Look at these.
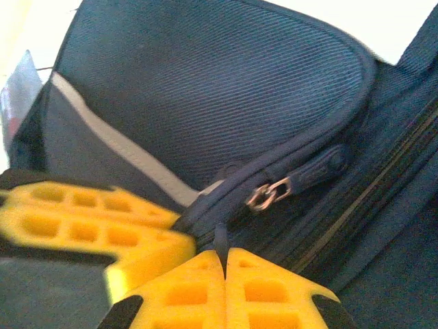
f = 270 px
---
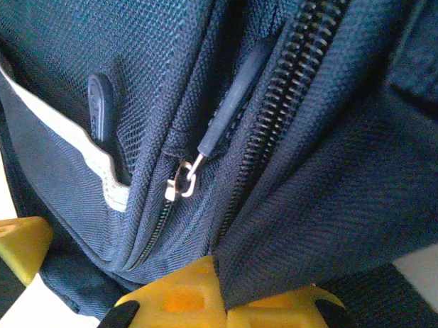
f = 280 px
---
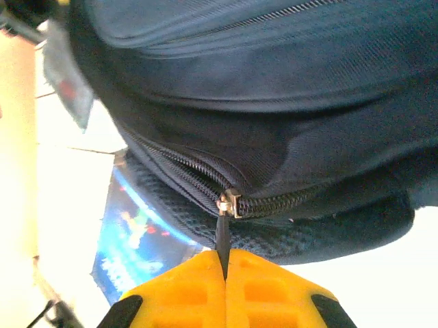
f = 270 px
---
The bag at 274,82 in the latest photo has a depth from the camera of 13.1 cm.
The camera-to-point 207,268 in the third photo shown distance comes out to 7.7 cm.
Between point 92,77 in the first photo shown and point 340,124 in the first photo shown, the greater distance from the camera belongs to point 92,77 in the first photo shown.
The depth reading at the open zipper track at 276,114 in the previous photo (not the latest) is 7.1 cm.
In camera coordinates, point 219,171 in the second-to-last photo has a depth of 8.7 cm.
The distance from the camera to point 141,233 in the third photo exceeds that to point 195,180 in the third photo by 16.9 cm.
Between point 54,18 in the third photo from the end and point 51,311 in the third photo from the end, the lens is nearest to point 51,311 in the third photo from the end.
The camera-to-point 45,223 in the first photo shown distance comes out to 8.3 cm.
